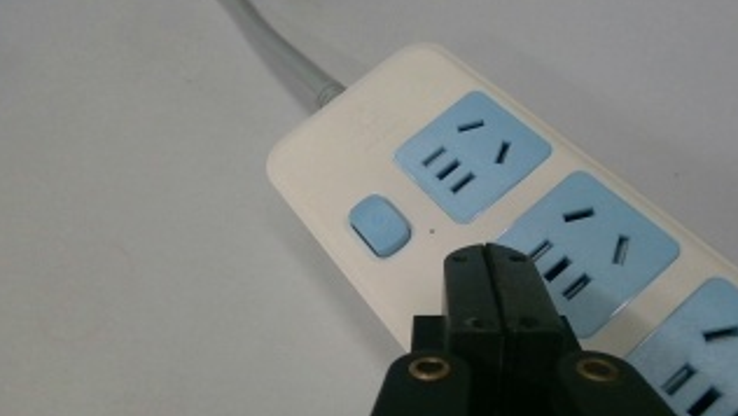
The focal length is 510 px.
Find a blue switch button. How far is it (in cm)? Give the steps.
Position in the image: (381, 223)
Edges: (363, 241), (396, 208)
Size in pixels = sqrt((396 - 363)**2 + (241 - 208)**2) = 47 px
True size ~ 1.3 cm
Distance = focal length * true size / size in pixels = 510 * 1.3 / 47 = 14.1 cm
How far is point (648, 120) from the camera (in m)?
0.169
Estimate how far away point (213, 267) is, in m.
0.179
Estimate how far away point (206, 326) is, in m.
0.169
